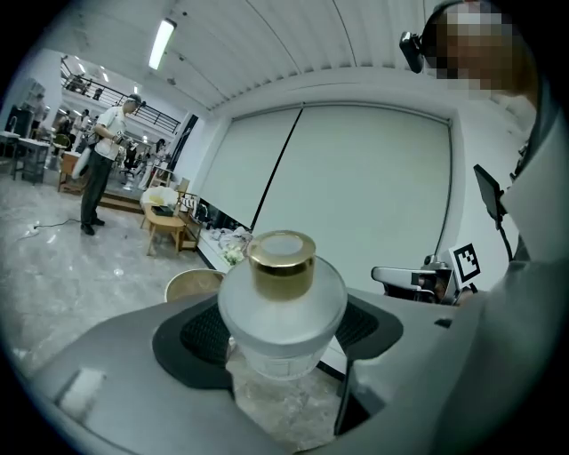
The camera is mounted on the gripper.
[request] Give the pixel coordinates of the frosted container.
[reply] (282, 301)
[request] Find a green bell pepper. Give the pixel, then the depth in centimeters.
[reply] not in view
